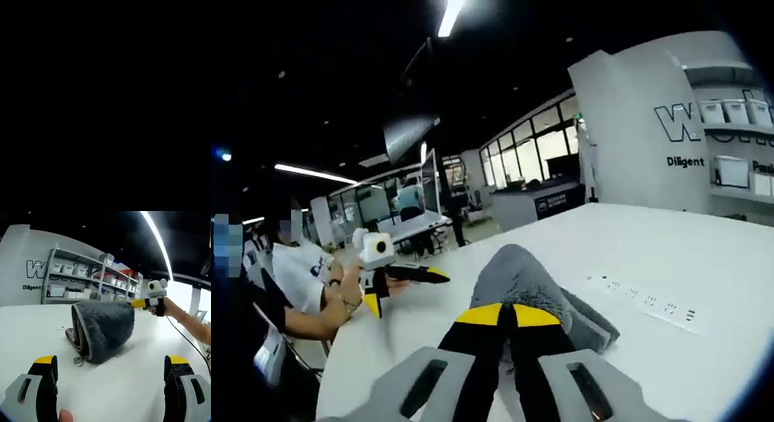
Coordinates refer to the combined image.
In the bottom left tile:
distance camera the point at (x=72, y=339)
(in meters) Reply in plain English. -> The distance from the camera to the point at (x=72, y=339) is 0.251 m.
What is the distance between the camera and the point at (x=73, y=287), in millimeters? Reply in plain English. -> The distance from the camera to the point at (x=73, y=287) is 2634 mm.
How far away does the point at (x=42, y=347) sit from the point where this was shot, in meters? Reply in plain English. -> The point at (x=42, y=347) is at a depth of 0.210 m.
